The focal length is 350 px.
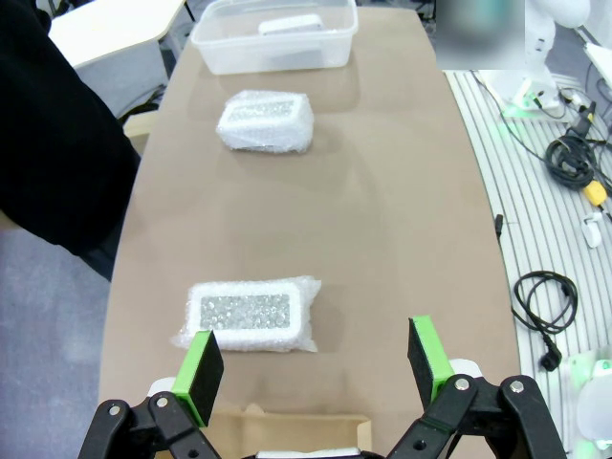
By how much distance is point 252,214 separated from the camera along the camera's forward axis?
521 millimetres

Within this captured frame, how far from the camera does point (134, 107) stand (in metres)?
1.934

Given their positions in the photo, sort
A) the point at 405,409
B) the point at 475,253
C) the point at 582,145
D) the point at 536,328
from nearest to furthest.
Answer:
the point at 405,409 → the point at 475,253 → the point at 536,328 → the point at 582,145

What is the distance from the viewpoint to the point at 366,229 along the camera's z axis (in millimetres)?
499

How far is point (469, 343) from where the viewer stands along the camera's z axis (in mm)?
417

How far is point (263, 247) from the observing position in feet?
1.630

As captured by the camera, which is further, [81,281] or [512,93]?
[81,281]

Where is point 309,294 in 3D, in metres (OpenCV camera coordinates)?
(0.000, 0.072, 0.422)

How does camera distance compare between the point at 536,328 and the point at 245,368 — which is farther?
the point at 536,328

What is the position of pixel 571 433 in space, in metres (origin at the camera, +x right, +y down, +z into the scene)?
(0.487, 0.369, 0.432)

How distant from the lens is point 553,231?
24.26 inches

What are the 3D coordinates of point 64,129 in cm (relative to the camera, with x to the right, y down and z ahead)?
(-42.3, -18.3, 47.6)

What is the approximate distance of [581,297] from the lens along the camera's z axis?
1.796ft

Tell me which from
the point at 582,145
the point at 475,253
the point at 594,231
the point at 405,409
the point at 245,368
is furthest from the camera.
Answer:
the point at 582,145

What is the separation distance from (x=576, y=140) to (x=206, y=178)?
87.4cm

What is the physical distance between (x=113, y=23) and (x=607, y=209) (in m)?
1.559

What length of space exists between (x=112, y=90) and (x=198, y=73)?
1934mm

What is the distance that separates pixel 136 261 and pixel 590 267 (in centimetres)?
88.3

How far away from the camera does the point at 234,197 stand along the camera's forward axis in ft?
1.761

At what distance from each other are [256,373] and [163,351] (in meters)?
0.137

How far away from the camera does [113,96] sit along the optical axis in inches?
80.11

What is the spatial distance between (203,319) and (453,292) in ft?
1.090

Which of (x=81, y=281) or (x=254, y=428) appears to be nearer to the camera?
(x=254, y=428)
